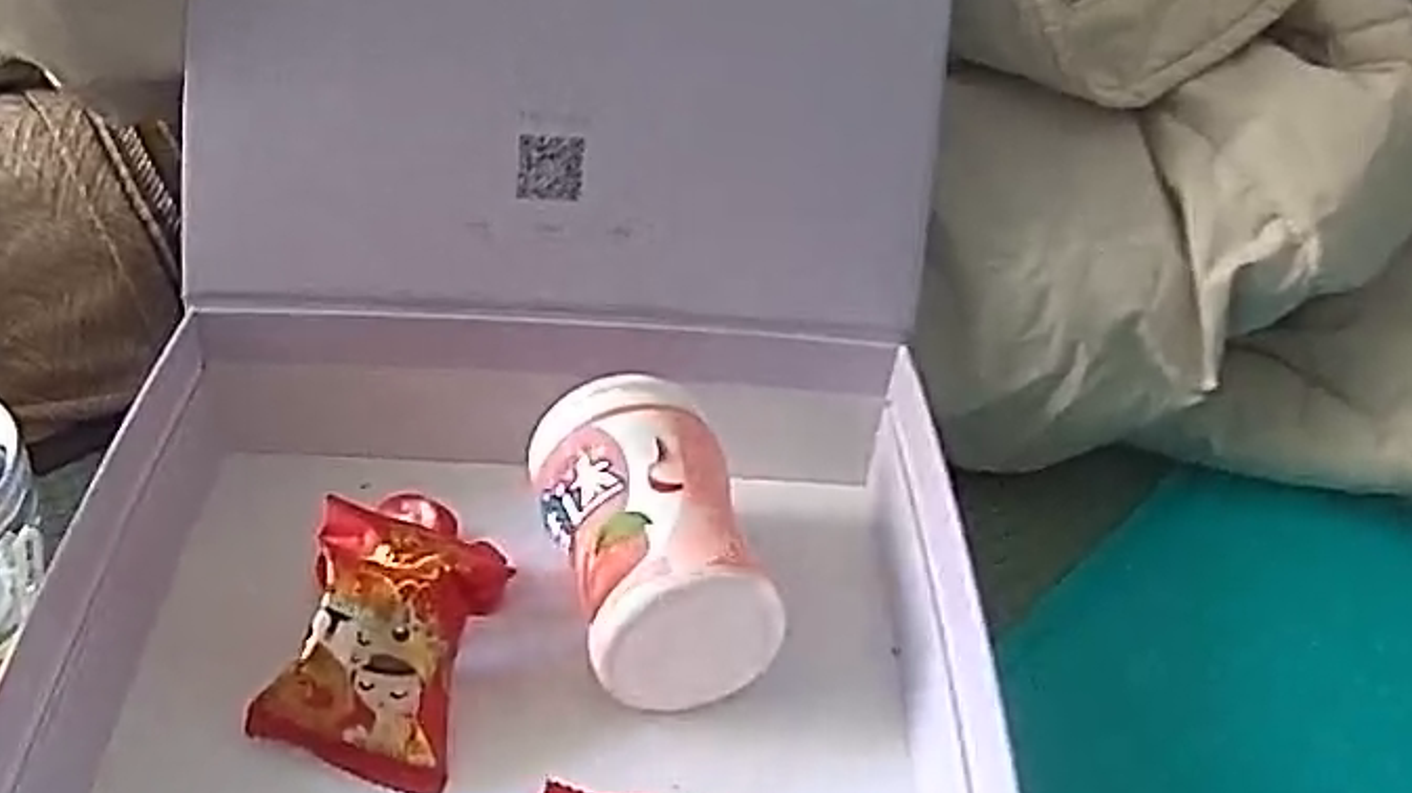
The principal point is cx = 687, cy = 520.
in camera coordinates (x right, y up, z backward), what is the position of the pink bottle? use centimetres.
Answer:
(-0.5, -0.3, -30.9)
